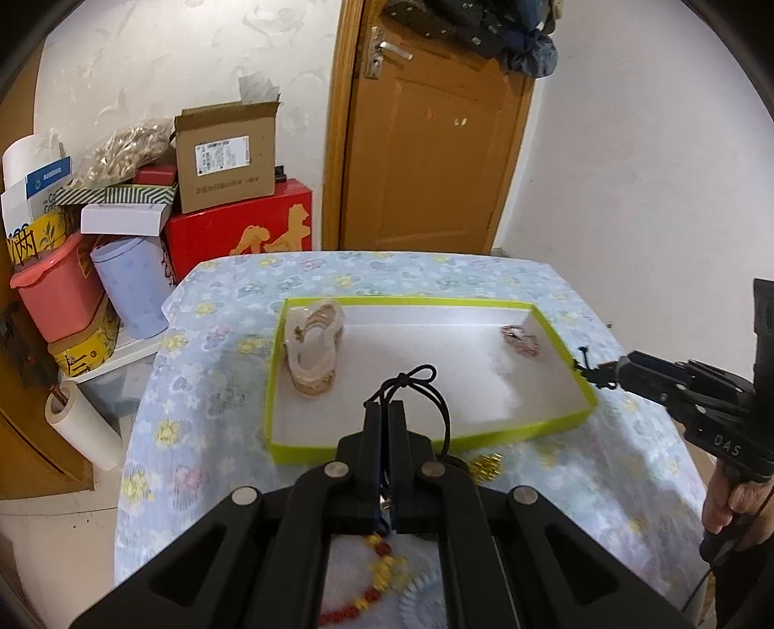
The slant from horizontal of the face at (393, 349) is 0 degrees.
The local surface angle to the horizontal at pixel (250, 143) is 90 degrees.
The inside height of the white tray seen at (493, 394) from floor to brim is 1.2 inches.
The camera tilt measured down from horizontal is 39 degrees.
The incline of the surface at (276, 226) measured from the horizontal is 89 degrees.
